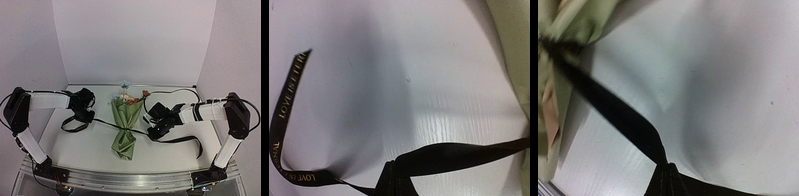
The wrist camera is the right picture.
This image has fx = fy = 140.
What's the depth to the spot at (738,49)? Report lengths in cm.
11 cm
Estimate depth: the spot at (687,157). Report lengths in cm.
12 cm
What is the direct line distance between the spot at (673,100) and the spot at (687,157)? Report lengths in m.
0.05 m
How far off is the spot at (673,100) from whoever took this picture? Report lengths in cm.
12 cm
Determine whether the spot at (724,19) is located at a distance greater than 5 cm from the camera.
yes
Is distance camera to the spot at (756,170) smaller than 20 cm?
yes
